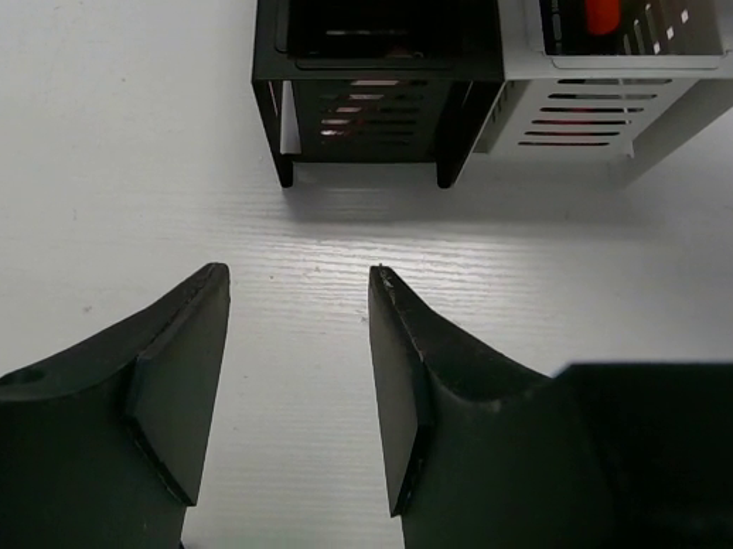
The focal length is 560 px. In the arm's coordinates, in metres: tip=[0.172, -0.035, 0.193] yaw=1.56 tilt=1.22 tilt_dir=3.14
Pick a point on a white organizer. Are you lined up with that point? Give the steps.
White organizer: at (617, 113)
Where the gripper would land, going straight down: (311, 349)
Error right in the picture ≈ 0.153 m
Error up in the picture ≈ 0.106 m
Picture right, in the arm's axes = (cos(yaw), sin(yaw)) = (cos(1.56), sin(1.56)) = (0.011, 1.000)
Picture up, in the arm's axes = (-sin(yaw), cos(yaw)) = (-1.000, 0.011)
Move = error right × picture right + error up × picture up = 0.153 × (0.011, 1.000) + 0.106 × (-1.000, 0.011) = (-0.104, 0.154) m
Target = tip + move = (0.172, -0.035) + (-0.104, 0.154) = (0.068, 0.119) m
Length of the move = √((-0.104)² + 0.154²) = 0.186 m
Lined up (within 0.02 m)? 0.186 ≥ 0.02, so no
